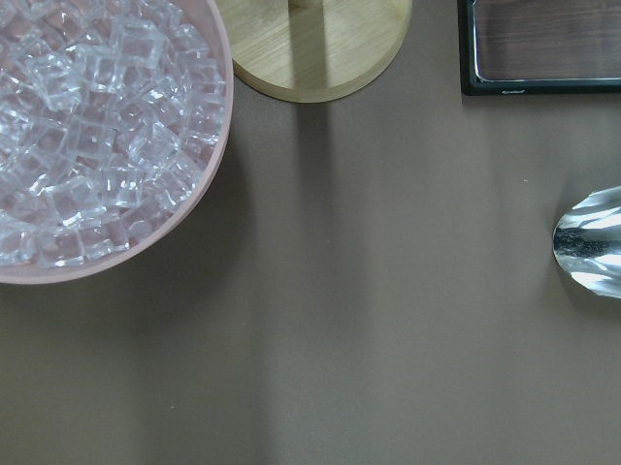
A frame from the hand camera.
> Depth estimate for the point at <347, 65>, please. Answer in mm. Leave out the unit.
321
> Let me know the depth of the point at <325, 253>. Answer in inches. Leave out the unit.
12.8
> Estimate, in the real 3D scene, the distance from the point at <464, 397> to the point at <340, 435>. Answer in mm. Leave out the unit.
93
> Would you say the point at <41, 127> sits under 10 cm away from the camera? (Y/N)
N
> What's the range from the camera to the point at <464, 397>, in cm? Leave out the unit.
32.2
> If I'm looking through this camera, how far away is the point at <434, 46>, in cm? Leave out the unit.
33.3
